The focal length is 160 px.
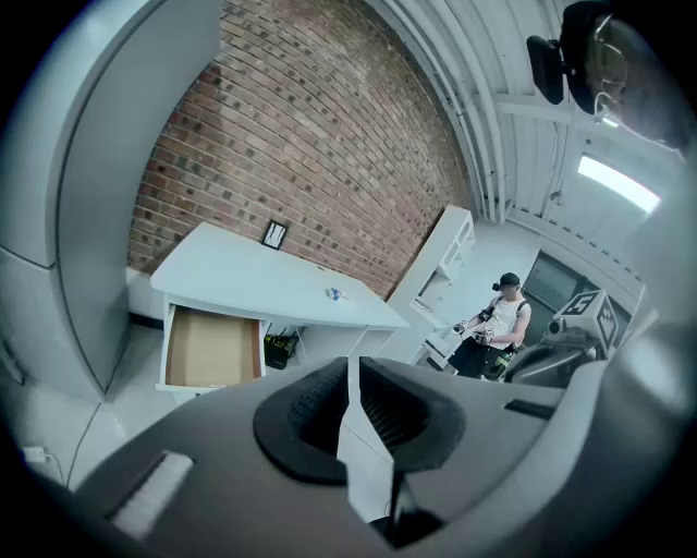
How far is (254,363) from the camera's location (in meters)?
0.467

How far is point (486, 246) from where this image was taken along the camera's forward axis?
2.108 m

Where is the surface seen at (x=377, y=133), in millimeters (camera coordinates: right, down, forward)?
(170, -960, 874)

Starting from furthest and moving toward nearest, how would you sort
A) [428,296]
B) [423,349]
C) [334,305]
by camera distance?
[428,296] > [423,349] > [334,305]

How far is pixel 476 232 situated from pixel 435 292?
1282mm

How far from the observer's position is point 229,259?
20.44 inches

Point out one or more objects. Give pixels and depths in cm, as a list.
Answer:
- white desk (252,277): 51.9 cm
- open drawer (212,350): 42.6 cm

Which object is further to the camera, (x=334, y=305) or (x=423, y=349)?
(x=423, y=349)

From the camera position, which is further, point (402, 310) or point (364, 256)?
point (402, 310)

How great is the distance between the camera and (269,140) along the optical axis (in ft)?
2.038

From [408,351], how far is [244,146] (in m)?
1.978

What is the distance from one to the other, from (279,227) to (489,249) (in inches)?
110.17

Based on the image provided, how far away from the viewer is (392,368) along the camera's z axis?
8.5 centimetres

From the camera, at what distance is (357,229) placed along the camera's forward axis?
1.202m

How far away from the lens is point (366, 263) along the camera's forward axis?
143.6 centimetres

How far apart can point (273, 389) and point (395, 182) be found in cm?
141.4

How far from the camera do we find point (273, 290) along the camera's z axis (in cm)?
53.3

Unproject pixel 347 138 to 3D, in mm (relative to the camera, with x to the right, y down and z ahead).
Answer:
(-22, -837, 812)
